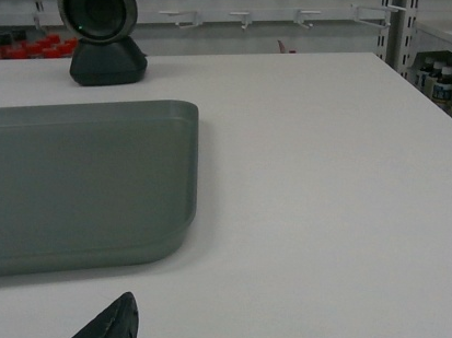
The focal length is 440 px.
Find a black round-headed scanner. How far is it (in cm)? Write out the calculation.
Position in the image: (97, 7)
Opposite edges: (74, 31), (136, 20)
Size in pixels = √((136 − 74)² + (31 − 20)²) = 63 px
True size ≈ 7.9 cm
Depth = focal length × true size ÷ size in pixels = 440 × 7.9 ÷ 63 = 55.2 cm
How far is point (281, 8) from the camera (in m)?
1.209
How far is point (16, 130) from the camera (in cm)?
42.8
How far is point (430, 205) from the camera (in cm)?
31.9
